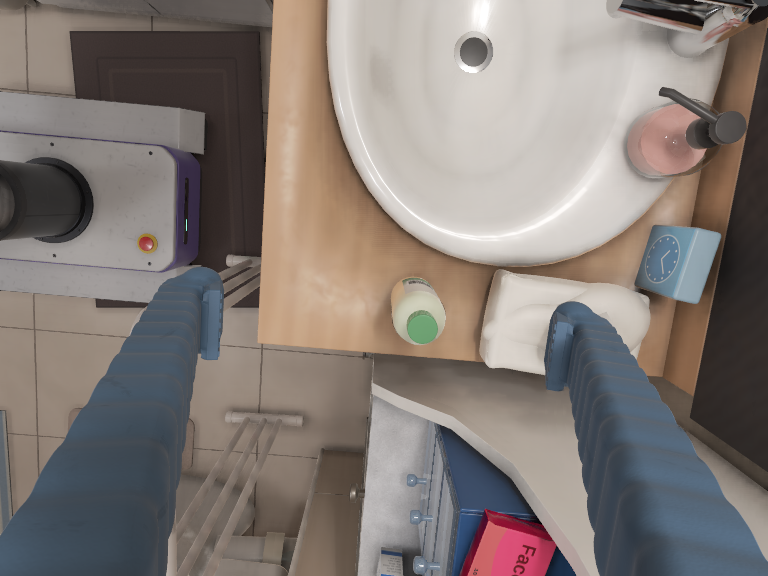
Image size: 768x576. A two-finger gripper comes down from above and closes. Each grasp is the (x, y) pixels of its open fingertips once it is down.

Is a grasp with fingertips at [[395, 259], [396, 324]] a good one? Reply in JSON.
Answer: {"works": false, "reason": "slips"}

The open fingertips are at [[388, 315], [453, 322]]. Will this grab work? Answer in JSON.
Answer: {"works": true}

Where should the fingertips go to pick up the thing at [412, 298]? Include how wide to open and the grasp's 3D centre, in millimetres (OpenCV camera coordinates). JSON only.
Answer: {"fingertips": [[387, 329], [451, 309]], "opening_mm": 66, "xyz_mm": [35, 31, 491]}

